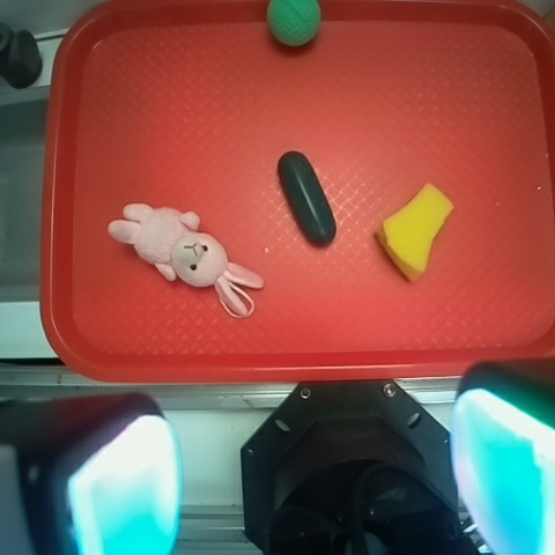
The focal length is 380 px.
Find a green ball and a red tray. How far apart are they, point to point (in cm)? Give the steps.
Green ball: pixel (293, 21), depth ≈ 27.0 cm
Red tray: pixel (487, 139), depth ≈ 29.6 cm
Gap in the image plane ≈ 17.1 cm
Depth gap = 29.6 - 27.0 = 2.6 cm
Distance = √(gap in the image plane² + depth gap²) = √(17.1² + 2.6²) = 17.3 cm
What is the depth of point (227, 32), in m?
0.30
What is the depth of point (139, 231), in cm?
25.6
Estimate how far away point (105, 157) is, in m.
0.29
